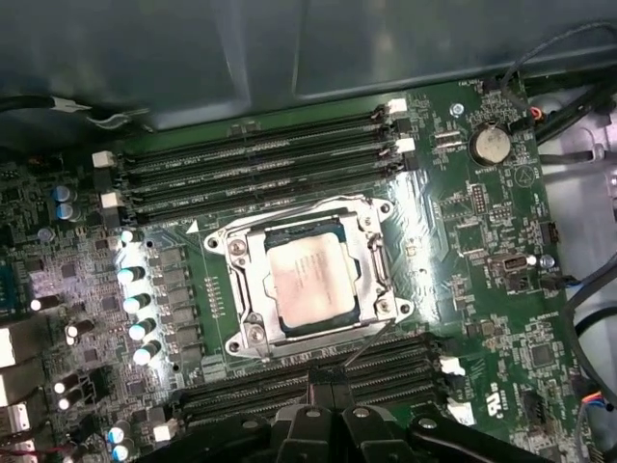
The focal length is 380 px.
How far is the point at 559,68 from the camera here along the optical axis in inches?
9.11

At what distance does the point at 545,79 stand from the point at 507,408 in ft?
0.65

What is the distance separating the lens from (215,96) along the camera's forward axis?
0.18 meters

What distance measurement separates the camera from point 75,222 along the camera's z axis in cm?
19.6

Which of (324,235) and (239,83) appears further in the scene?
(324,235)

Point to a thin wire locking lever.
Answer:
(364, 348)

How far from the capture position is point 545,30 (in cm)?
17.4

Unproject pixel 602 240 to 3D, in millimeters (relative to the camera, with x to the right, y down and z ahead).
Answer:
(185, 3, 237)

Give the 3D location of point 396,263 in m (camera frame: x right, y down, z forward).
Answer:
(0.049, 0.015, 0.210)

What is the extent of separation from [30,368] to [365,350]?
167 millimetres

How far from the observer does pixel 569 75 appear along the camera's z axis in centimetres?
23.6

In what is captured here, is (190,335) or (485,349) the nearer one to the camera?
(190,335)

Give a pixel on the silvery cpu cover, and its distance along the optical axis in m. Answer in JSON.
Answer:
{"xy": [373, 271], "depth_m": 0.202}

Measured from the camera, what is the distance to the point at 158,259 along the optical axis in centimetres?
19.8

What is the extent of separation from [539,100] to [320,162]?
0.15m

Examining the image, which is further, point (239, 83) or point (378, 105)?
point (378, 105)

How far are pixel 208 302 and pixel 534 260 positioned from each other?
17.6 centimetres

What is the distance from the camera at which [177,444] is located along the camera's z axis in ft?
0.31

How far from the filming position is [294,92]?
0.622 ft
